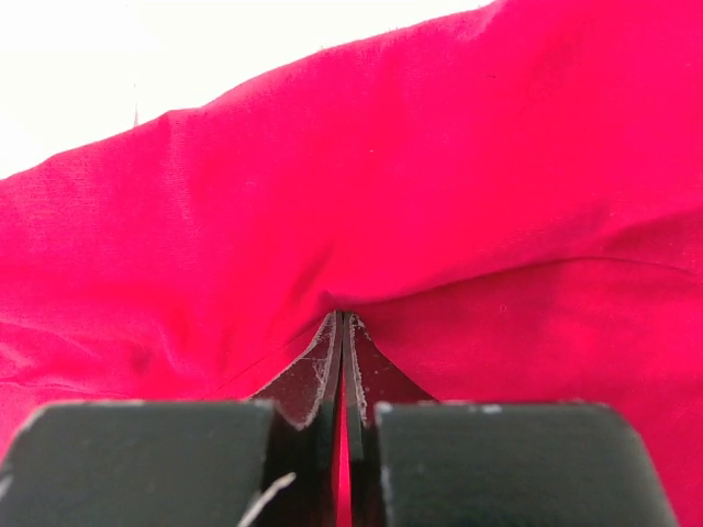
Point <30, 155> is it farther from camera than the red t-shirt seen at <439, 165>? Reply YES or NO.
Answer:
YES
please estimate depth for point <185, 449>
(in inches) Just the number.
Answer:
1.3
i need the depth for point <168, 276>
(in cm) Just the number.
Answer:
17.1
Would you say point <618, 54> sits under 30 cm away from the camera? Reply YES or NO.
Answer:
YES
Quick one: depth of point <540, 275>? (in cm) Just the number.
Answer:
14.1
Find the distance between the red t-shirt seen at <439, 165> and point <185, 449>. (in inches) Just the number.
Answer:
4.8
